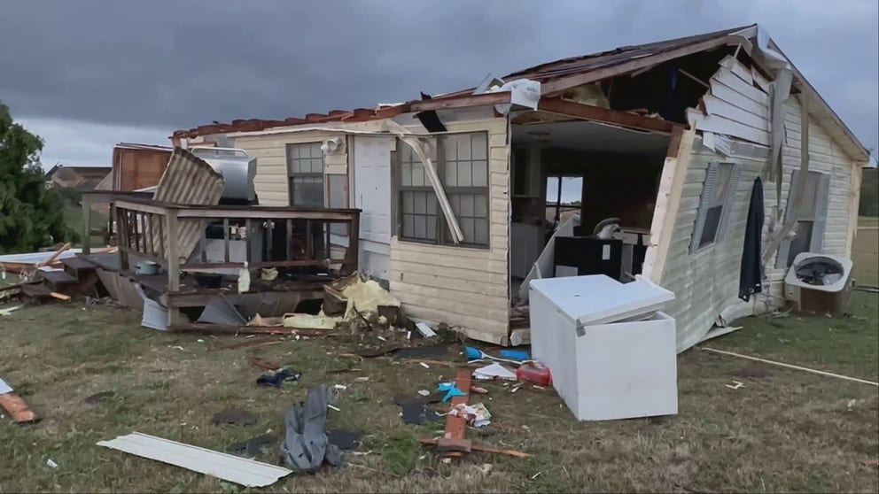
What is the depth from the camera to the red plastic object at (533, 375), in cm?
542.6
